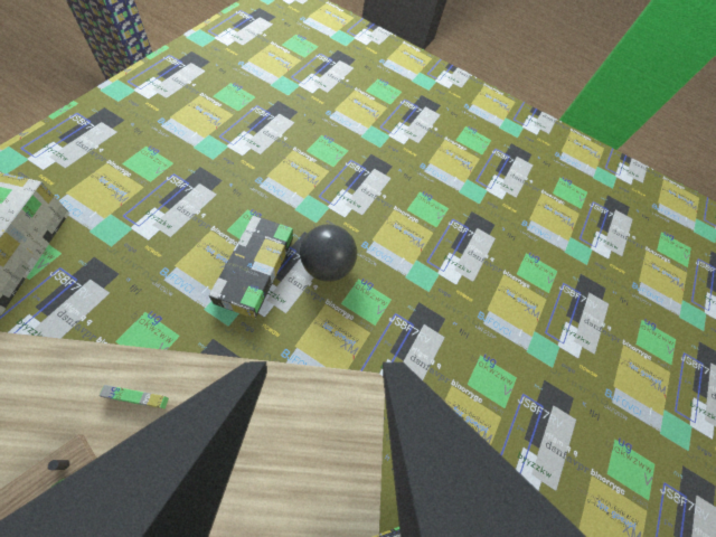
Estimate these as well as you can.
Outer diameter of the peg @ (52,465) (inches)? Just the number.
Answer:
0.3
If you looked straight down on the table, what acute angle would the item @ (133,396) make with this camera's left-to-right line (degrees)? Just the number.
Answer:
9
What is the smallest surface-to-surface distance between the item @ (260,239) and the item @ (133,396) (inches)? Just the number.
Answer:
4.1
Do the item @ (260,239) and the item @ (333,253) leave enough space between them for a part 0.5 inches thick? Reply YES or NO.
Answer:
YES
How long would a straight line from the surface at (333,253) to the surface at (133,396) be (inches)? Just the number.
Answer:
9.3
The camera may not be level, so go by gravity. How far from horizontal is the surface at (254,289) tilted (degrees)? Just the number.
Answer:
1
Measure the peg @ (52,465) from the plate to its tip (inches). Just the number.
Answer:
0.7
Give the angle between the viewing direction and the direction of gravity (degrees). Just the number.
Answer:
28
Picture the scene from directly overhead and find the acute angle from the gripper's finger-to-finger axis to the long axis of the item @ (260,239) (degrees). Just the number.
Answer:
73
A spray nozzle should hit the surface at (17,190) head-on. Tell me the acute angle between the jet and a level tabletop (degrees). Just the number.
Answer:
90
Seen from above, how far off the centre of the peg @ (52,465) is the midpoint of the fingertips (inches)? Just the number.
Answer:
8.3
